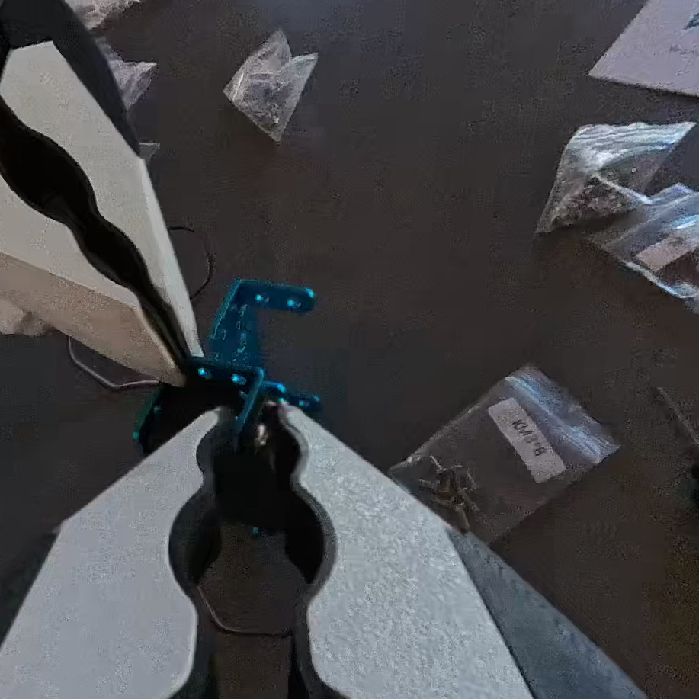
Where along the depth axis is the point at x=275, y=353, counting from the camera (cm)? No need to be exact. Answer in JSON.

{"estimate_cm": 25}

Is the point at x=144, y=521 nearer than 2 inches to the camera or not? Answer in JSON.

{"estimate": false}

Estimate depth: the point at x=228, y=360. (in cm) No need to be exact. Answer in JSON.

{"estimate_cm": 19}

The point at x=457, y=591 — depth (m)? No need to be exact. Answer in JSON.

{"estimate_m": 0.08}

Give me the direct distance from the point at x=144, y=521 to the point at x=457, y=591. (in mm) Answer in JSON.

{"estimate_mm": 48}

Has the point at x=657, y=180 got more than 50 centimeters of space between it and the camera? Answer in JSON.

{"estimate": false}

